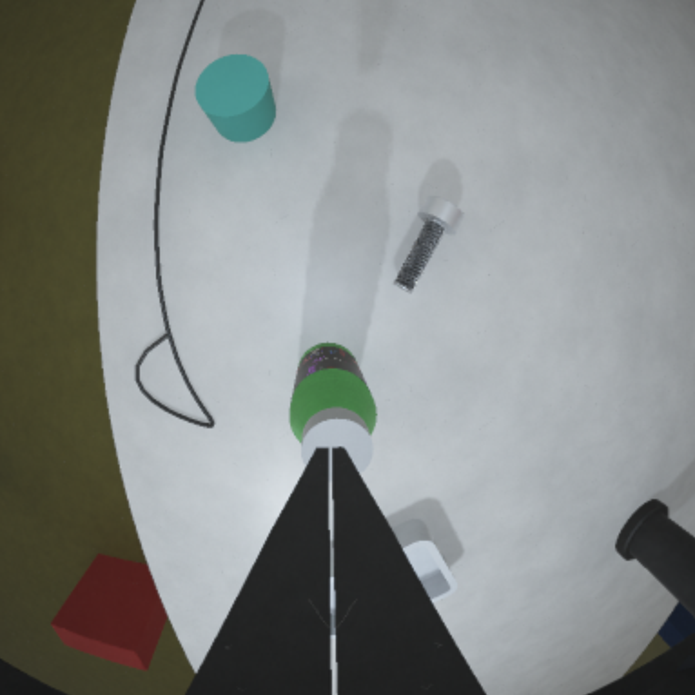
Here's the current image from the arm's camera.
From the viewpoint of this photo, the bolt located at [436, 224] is 9.4 inches away.
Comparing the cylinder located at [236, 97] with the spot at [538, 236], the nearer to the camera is the cylinder located at [236, 97].
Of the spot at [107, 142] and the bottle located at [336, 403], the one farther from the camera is the spot at [107, 142].
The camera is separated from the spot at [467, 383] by 11.2 inches.
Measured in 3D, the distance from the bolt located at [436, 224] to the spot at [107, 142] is 10.5 inches.
